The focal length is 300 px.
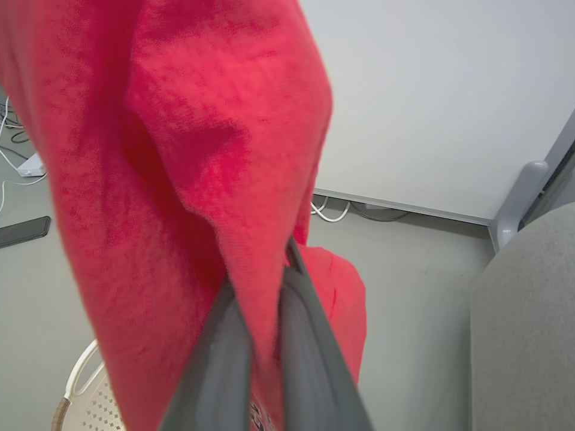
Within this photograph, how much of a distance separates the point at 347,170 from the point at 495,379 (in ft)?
1.588

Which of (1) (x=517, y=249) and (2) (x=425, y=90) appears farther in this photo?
(2) (x=425, y=90)

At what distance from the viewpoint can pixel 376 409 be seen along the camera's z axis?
47.6cm

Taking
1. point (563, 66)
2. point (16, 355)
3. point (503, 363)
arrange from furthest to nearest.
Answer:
point (16, 355) → point (563, 66) → point (503, 363)

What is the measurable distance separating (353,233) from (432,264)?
192 mm

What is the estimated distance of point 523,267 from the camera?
0.364m

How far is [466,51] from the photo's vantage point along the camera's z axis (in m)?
0.484

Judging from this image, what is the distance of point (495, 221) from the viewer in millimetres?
673

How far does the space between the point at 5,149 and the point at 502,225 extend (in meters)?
1.728

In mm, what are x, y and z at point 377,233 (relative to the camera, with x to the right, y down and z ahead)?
(227, 44, 763)

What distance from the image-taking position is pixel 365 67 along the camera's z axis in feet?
1.793

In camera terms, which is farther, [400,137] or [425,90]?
[400,137]

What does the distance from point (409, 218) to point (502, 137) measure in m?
0.299

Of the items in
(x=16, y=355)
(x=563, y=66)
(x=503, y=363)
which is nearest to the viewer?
(x=503, y=363)

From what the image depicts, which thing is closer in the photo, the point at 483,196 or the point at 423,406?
the point at 423,406

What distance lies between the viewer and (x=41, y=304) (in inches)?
24.03

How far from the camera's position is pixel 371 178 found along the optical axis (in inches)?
27.65

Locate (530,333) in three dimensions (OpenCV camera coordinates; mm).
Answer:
(251, 122, 306)

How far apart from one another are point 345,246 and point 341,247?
1.2cm

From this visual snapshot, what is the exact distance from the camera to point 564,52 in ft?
1.461

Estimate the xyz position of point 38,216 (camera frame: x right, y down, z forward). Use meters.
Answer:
(-0.754, 0.003, 0.820)

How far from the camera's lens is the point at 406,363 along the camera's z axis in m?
0.529

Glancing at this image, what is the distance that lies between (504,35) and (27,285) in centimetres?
108.2
